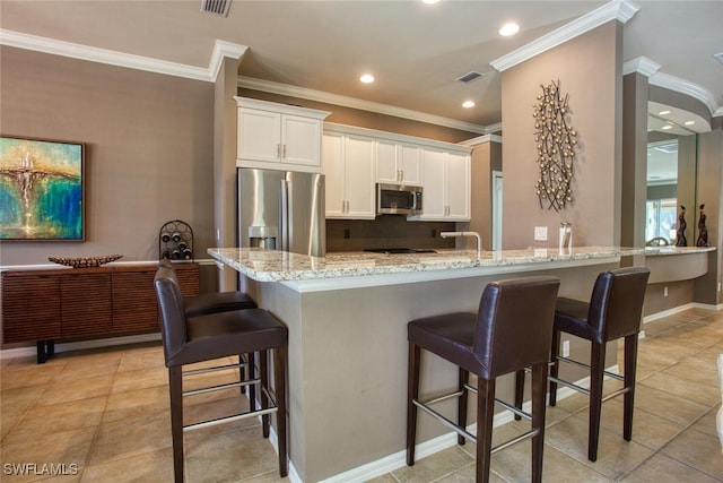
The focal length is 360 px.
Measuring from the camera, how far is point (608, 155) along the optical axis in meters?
2.79

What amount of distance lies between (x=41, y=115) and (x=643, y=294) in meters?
4.95

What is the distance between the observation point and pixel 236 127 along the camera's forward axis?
11.3 ft

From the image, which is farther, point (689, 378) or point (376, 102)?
point (376, 102)

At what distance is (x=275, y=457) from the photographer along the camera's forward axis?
73.2 inches

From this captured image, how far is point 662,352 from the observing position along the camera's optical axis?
11.4 ft

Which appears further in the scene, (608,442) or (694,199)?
(694,199)

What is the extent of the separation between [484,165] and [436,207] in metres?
0.96

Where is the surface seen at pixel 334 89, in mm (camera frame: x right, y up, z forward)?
(-323, 1841, 4383)

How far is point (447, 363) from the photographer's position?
1936 mm

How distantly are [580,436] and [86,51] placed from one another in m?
5.05

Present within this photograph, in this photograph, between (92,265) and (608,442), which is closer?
(608,442)

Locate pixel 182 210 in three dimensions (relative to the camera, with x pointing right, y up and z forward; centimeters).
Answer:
(-194, 33, 390)

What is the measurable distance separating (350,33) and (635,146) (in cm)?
304

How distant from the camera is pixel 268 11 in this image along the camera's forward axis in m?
2.81

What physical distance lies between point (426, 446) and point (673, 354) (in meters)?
3.05

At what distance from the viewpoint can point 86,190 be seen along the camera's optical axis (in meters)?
3.52

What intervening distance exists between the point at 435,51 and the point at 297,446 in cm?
340

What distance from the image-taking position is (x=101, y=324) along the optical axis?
330 cm

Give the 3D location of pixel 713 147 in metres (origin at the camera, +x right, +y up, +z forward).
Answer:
(5.05, 1.34, 5.17)

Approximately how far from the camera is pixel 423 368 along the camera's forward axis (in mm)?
1854

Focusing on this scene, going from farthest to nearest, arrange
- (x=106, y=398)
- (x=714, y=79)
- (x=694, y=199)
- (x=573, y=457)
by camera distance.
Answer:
1. (x=694, y=199)
2. (x=714, y=79)
3. (x=106, y=398)
4. (x=573, y=457)

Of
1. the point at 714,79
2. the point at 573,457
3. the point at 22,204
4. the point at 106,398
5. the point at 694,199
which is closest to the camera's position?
the point at 573,457
